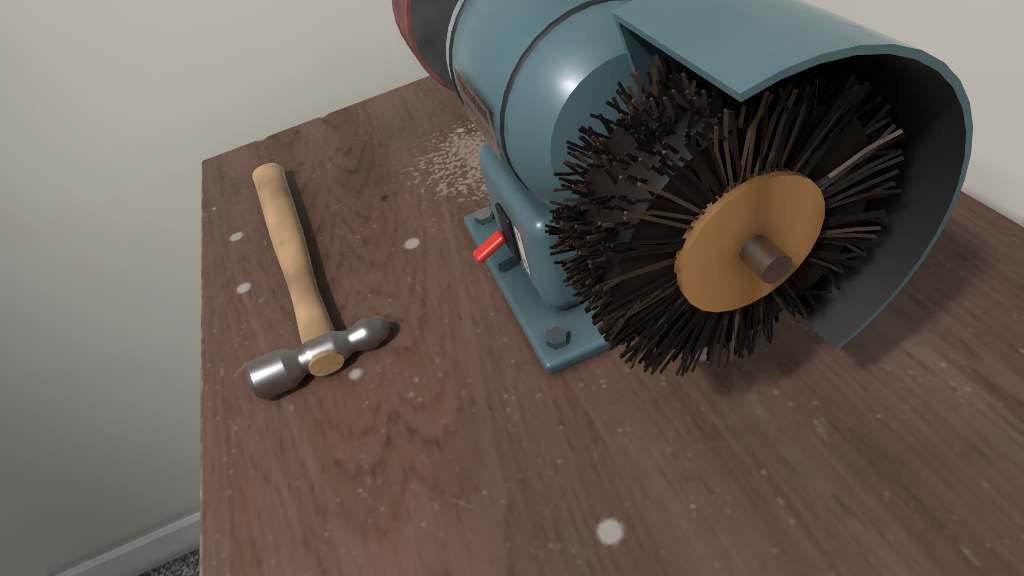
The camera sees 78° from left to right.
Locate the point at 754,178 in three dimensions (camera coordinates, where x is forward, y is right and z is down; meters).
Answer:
(0.239, 0.092, -0.042)

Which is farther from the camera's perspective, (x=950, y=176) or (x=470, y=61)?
(x=470, y=61)

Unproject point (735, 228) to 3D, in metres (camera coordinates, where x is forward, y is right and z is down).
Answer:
(0.249, 0.088, -0.023)

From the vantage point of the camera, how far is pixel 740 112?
223mm

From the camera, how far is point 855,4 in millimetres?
492

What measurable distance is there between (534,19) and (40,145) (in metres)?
0.717

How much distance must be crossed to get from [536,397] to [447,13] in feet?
0.979

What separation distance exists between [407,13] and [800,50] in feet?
1.156

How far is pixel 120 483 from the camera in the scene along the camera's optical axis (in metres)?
1.136

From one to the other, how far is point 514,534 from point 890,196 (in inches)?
10.14

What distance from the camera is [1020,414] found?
34.1 centimetres

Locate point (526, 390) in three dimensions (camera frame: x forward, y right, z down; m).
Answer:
(0.420, 0.010, 0.068)

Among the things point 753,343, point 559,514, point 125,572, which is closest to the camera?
point 753,343

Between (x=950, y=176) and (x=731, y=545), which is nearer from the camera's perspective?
(x=950, y=176)

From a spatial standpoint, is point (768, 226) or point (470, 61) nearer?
point (768, 226)

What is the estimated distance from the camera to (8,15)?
2.201ft

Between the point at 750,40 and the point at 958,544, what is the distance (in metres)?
0.265

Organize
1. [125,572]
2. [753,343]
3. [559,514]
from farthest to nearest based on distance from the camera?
1. [125,572]
2. [559,514]
3. [753,343]

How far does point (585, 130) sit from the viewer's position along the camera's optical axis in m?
0.254

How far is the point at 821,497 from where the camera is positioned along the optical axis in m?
0.332

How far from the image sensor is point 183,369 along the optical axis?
1031mm

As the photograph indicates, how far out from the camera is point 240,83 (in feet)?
2.603

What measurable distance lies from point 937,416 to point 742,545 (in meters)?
0.135
